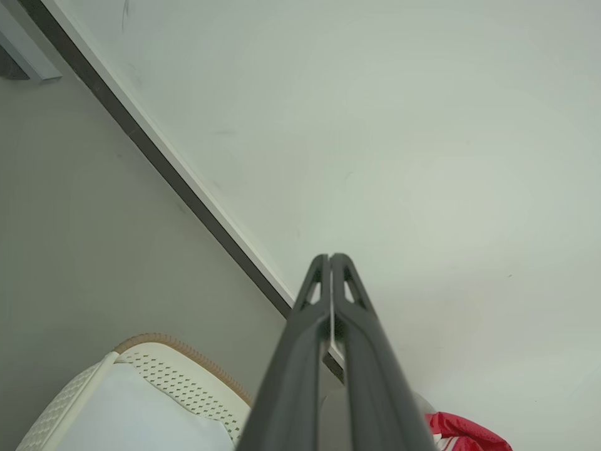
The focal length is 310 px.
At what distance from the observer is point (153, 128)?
0.669m

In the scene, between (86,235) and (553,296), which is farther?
(553,296)

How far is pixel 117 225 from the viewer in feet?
1.922

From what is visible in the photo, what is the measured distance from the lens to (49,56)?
0.600 metres

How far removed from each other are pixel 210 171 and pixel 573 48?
0.712 meters

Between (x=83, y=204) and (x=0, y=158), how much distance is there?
12.6 centimetres

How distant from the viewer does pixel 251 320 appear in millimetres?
769

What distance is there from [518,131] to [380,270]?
0.411m

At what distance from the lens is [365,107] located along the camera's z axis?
0.573 metres

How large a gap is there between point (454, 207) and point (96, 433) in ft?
2.314

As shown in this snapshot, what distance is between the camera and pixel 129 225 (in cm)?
60.7

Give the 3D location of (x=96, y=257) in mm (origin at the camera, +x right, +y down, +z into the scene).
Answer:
(-341, 53, 528)

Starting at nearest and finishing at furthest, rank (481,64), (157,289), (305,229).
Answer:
(481,64) < (157,289) < (305,229)

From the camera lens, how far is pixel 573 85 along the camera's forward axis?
484 mm

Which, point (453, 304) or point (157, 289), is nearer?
point (157, 289)

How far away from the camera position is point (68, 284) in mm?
476

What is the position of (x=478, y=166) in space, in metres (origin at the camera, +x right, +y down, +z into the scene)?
(0.354, -0.117, 0.582)

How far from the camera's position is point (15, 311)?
407mm

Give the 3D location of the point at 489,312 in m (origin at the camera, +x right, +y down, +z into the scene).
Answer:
(0.494, 0.228, 0.746)

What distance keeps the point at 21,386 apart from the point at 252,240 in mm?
486

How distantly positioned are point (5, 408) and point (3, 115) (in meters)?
0.431

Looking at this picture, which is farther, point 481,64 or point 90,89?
point 90,89

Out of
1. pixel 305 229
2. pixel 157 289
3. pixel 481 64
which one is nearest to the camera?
pixel 481 64
